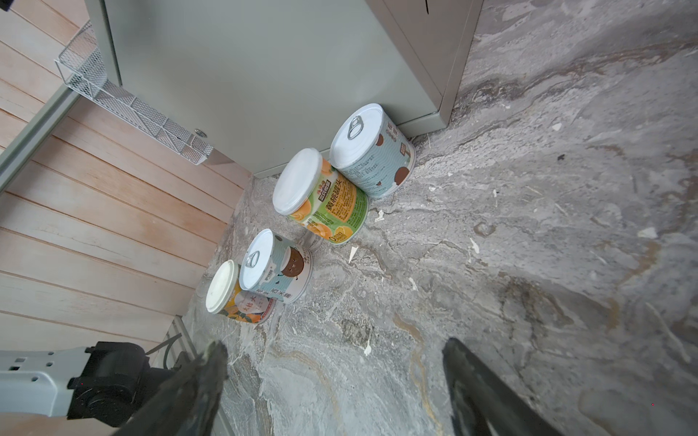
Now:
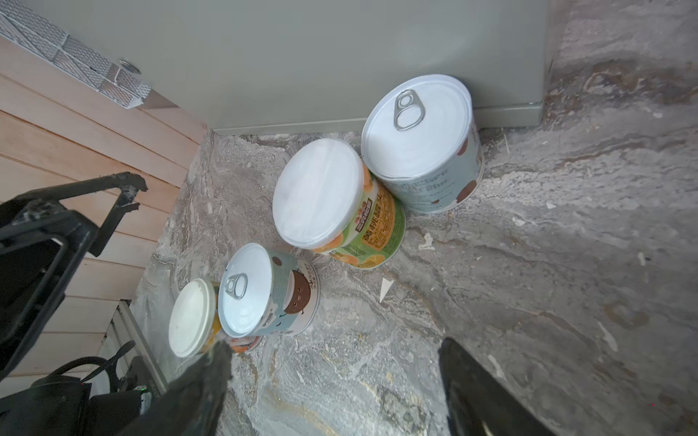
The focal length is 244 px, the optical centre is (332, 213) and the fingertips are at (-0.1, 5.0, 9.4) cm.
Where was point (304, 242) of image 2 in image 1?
[285, 210]
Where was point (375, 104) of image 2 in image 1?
[339, 128]
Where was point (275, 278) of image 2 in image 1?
[275, 245]
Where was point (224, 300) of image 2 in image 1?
[244, 271]
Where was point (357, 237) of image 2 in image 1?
[321, 205]
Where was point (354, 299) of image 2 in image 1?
[333, 266]
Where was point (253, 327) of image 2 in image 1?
[258, 279]
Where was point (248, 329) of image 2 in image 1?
[255, 282]
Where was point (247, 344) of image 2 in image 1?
[260, 313]
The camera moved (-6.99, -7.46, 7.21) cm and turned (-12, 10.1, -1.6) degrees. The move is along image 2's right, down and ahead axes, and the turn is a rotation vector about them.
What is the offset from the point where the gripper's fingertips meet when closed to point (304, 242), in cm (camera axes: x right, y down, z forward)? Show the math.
Match in image 1: (285, 210)
Lens distortion: small
With the camera's turn undone = (285, 210) rotated by (12, -10.1, 1.6) degrees = (237, 154)
Shift in y = 154 - 242 = -88 px
Pixels from centre = 154 - 213 = -59 px
Depth = (focal length · move down - pixels from centre · move ahead) / shift = (244 · (-7.46) - (-59) · 7.21) / (-88) = (-1820.24 - (-425.39)) / (-88) = -1394.85 / (-88) = 15.9 cm
Right of the camera = (x - centre x) · depth / focal length = (304 - 332) · 15.9 / 244 = -1.8 cm
Down from the camera = (y - centre y) · depth / focal length = (242 - 213) · 15.9 / 244 = 1.9 cm
From the fingertips = (right, down, depth) - fingertips = (-1.8, 1.9, 15.9) - (-0.1, 5.0, 9.4) = (-1.7, -3.1, 6.5) cm
Between the fingers? no
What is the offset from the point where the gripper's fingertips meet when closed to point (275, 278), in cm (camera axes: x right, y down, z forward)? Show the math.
Match in image 1: (275, 245)
Lens distortion: small
With the camera's turn undone = (275, 245) rotated by (12, -10.1, 1.6) degrees = (227, 192)
Shift in y = 192 - 278 = -86 px
Pixels from centre = 192 - 213 = -21 px
Depth = (focal length · move down - pixels from centre · move ahead) / shift = (244 · (-7.46) - (-21) · 7.21) / (-86) = (-1820.24 - (-151.41)) / (-86) = -1668.83 / (-86) = 19.4 cm
Right of the camera ≈ -4.5 cm
Down from the camera ≈ 4.8 cm
From the fingertips = (right, down, depth) - fingertips = (-4.5, 4.8, 19.4) - (-0.1, 5.0, 9.4) = (-4.4, -0.2, 10.0) cm
Between the fingers? no
